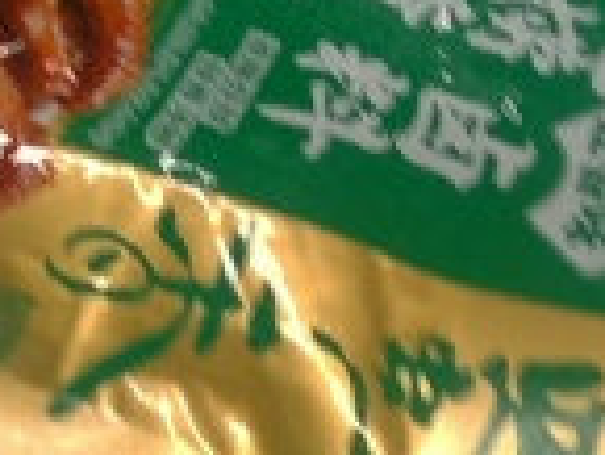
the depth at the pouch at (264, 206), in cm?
16.6 cm

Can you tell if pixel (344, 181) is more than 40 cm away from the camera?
no

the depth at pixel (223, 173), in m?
0.170 m

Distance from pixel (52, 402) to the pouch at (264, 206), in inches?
2.0 in

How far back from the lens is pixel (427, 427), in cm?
14.4 cm

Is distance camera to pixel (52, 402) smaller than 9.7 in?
yes

